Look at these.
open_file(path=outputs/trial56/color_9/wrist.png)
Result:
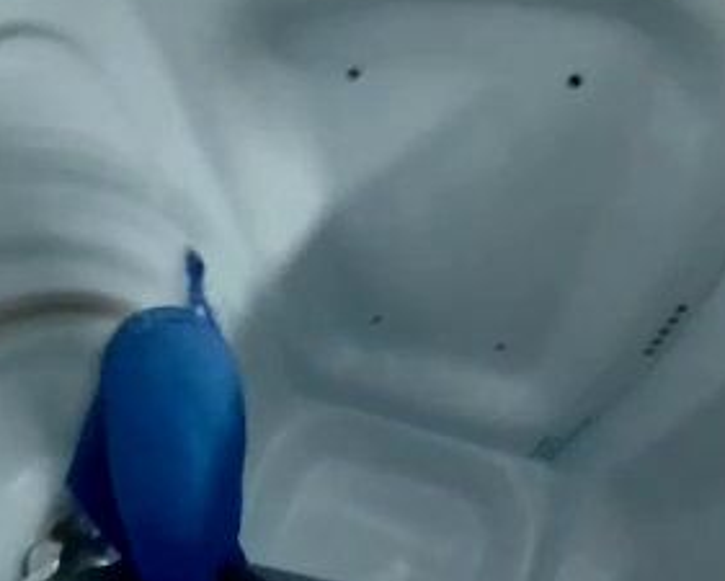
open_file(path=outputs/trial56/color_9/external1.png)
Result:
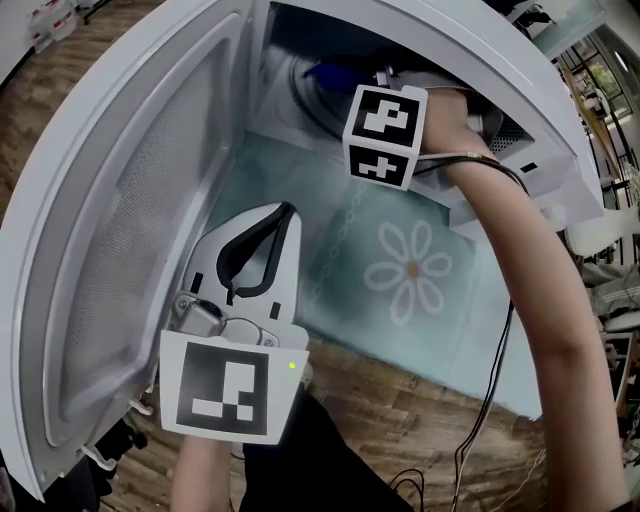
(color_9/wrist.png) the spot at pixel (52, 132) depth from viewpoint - 7.6 cm
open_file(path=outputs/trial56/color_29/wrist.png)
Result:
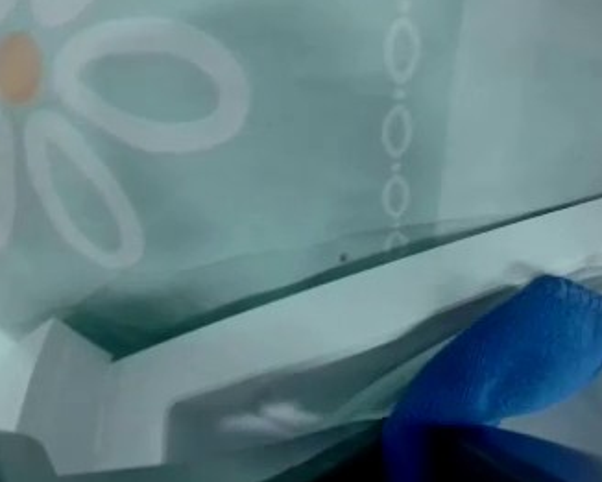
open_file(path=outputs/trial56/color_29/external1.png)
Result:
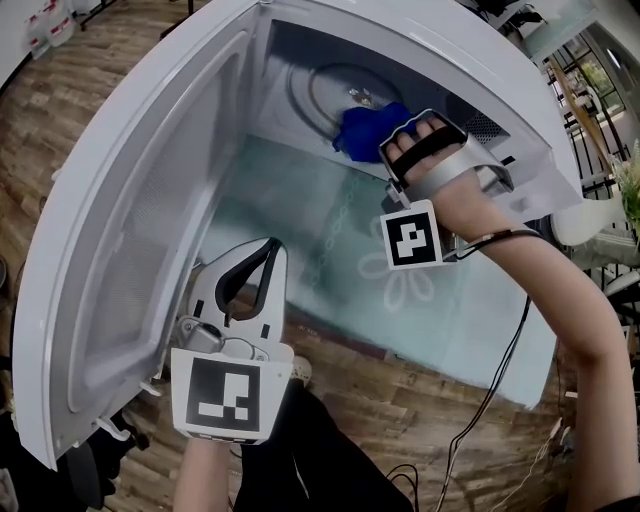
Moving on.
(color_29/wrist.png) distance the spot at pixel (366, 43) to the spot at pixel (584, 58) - 8.6 cm
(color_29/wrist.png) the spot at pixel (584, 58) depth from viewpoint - 6.2 cm
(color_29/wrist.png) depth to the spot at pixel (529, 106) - 7.8 cm
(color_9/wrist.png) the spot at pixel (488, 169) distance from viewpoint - 13.9 cm
